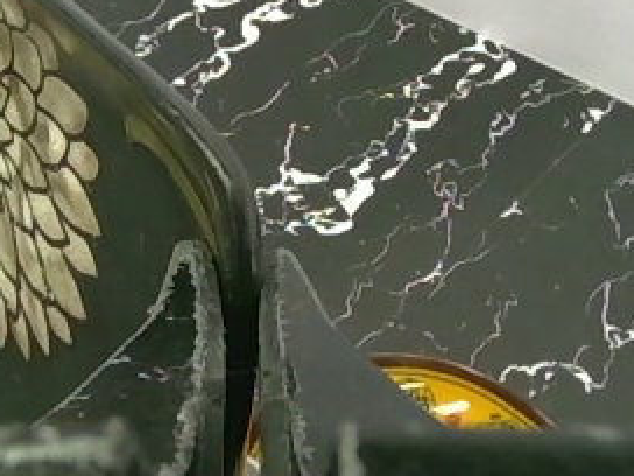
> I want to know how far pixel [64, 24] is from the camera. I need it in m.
approx. 0.167 m
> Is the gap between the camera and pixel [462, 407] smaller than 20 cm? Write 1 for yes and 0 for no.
0
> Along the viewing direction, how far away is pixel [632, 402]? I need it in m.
approx. 0.423 m
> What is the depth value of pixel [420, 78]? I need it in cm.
approx. 57.8 cm
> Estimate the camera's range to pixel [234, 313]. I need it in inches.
approx. 5.0 in
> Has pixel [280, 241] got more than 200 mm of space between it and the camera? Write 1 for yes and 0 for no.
1
